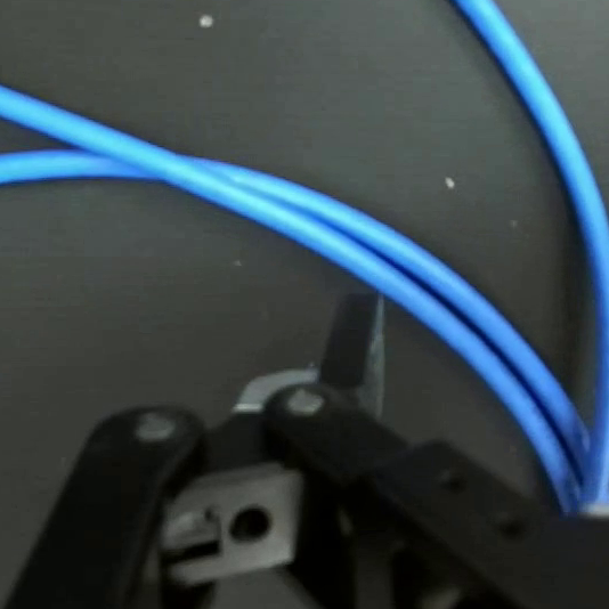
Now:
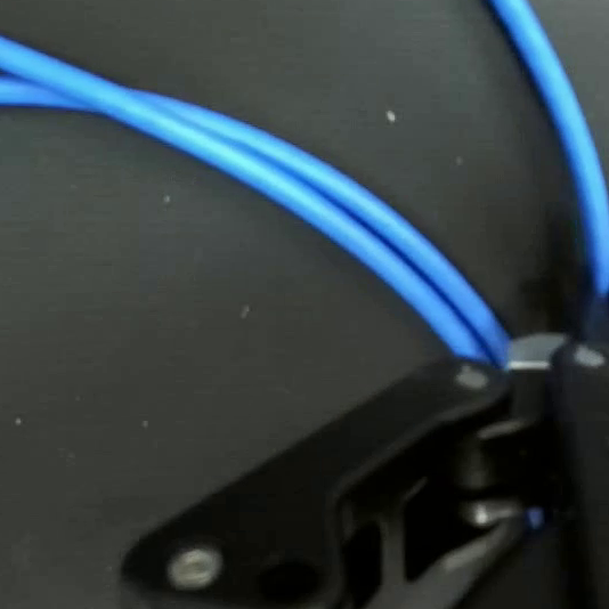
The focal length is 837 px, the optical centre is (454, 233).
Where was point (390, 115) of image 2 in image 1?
[449, 182]
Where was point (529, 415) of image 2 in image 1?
on the gripper
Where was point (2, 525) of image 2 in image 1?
hidden
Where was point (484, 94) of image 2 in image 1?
[537, 161]
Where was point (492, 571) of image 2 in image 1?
on the gripper
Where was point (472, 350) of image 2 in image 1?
[527, 402]
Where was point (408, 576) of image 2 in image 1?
on the gripper
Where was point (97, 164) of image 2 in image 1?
[170, 232]
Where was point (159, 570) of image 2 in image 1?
on the gripper
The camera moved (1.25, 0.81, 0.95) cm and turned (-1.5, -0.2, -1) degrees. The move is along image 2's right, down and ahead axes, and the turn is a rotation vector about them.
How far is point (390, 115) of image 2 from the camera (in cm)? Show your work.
In image 1: (449, 182)
Lens distortion: small
With the camera's turn undone = (449, 182) rotated by (1.5, 0.2, 1) degrees = (453, 160)
Shift in x = 453 − 390 = 63 px
Pixels from centre = 453 − 454 = -1 px
Depth = (focal length × move right − pixels from centre × move ahead) / shift = (837 × 1.25 − (-1) × 0.95) / 63 = (1046.25 − (-0.95)) / 63 = 1047.2 / 63 = 16.6 cm
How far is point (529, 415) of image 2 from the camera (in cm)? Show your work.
In image 1: it moves with the camera, so can't triangulate
Depth ≈ 12.3 cm
